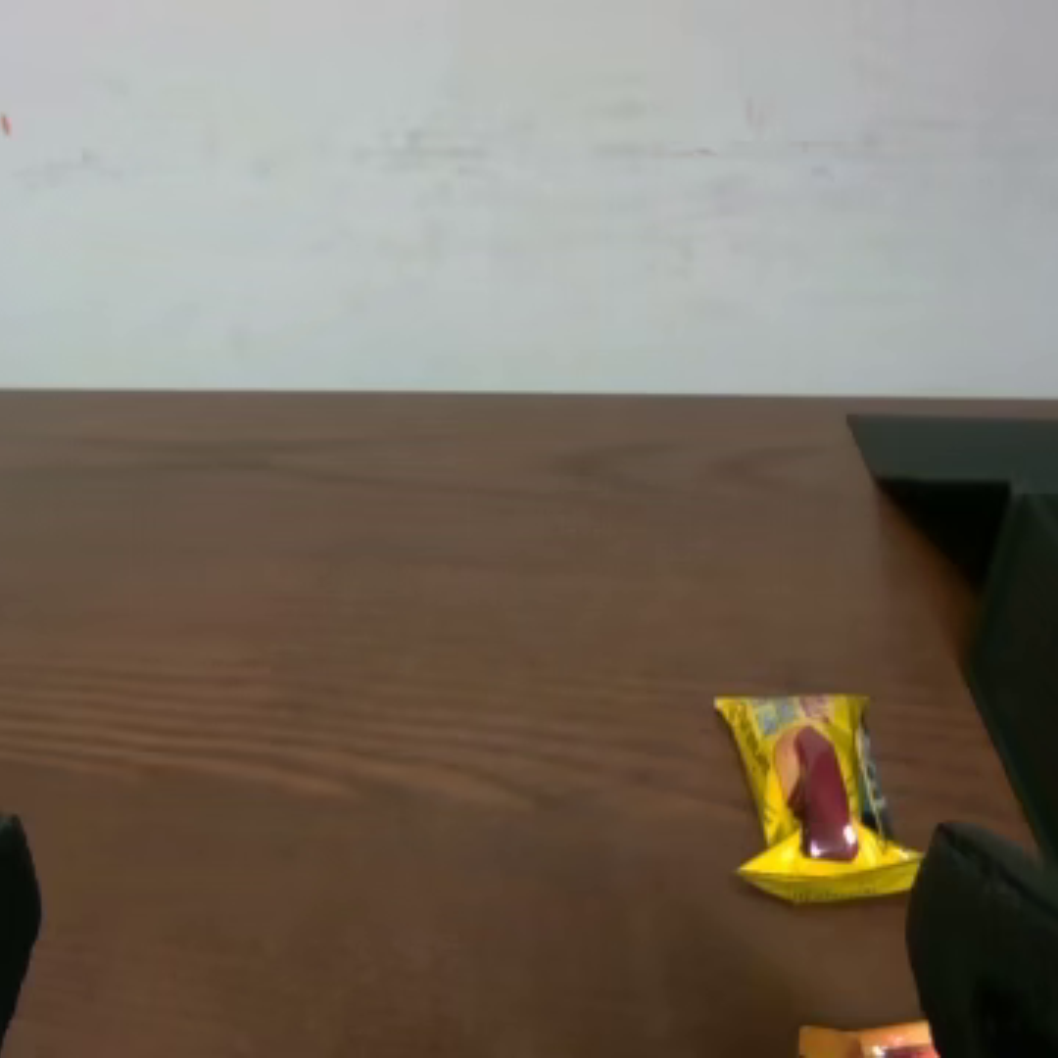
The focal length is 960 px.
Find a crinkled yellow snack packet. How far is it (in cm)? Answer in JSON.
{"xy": [833, 856], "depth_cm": 27.1}
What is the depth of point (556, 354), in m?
0.65
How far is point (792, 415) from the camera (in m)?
0.58
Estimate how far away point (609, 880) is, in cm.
29.4
